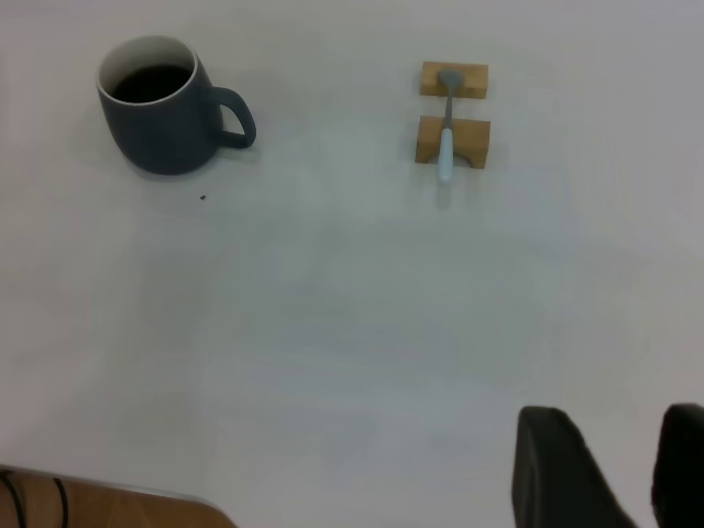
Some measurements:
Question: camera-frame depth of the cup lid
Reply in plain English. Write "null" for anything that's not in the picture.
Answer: null

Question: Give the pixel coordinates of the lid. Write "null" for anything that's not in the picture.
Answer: null

